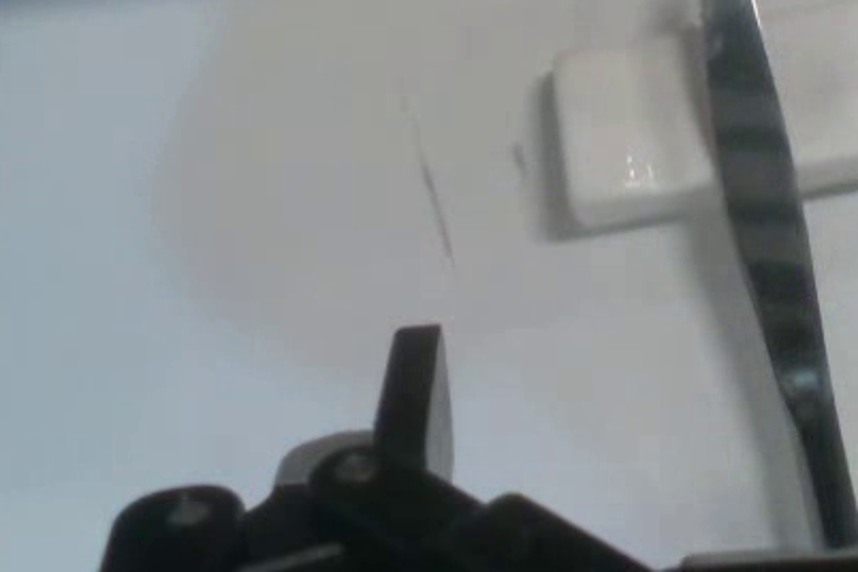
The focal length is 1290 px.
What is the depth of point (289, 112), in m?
0.34
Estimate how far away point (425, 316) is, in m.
0.32
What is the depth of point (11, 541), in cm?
32.6
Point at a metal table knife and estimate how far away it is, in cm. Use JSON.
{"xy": [760, 193], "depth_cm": 29.9}
